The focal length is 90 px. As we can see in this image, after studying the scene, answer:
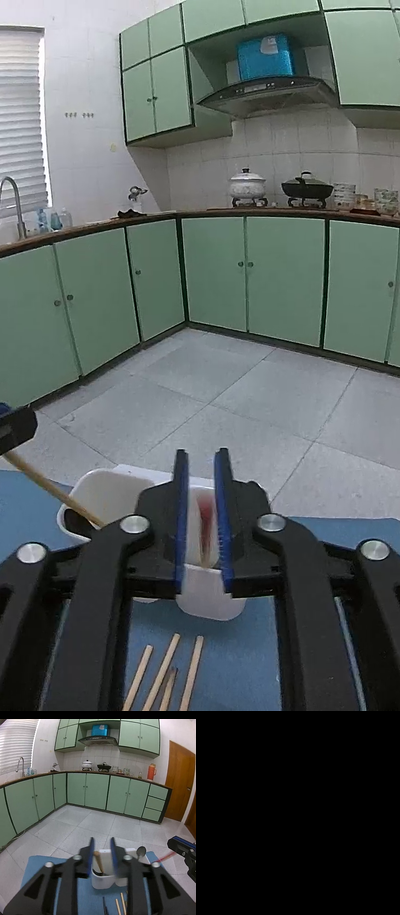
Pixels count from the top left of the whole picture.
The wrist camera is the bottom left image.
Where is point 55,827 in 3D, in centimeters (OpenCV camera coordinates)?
(-64.3, 16.3, 129.4)

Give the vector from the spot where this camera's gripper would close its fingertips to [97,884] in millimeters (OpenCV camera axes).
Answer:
(-9, 136, 64)

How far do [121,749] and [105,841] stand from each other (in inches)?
70.51

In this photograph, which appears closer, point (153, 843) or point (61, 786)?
point (153, 843)

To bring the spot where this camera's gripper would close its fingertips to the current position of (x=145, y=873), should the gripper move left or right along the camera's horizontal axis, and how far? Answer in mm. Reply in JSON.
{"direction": "right", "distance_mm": 37}

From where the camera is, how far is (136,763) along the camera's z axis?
1.70 meters

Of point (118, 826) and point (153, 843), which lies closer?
point (153, 843)

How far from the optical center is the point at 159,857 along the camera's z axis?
89.7 centimetres

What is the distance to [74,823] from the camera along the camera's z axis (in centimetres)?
143.7

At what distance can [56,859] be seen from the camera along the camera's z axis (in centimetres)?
31.2

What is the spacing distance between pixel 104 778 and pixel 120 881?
1.62 meters

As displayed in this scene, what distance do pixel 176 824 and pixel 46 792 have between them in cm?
289.0

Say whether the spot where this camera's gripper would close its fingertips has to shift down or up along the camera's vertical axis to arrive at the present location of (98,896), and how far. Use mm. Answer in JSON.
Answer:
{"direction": "down", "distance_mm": 203}

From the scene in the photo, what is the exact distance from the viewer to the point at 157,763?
1.52 metres

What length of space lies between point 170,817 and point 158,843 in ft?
4.55

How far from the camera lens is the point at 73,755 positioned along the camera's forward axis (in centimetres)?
203.6

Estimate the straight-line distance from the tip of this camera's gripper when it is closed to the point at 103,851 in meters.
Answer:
0.11

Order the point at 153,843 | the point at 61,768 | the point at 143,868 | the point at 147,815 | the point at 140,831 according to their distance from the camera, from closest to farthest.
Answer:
the point at 143,868, the point at 153,843, the point at 140,831, the point at 147,815, the point at 61,768

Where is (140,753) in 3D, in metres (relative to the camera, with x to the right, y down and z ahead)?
(0.870, -1.336, 1.461)

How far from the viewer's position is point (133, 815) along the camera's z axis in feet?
5.63

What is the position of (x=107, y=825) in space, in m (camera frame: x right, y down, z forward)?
(0.146, 0.131, 1.476)

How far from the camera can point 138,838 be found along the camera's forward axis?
4.020ft

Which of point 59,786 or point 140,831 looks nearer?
point 140,831

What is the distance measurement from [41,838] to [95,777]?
136.6 centimetres

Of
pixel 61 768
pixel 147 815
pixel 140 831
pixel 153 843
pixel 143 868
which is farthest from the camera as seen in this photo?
pixel 61 768

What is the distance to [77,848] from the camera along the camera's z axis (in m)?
1.01

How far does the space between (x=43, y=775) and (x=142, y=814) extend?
6.212 ft
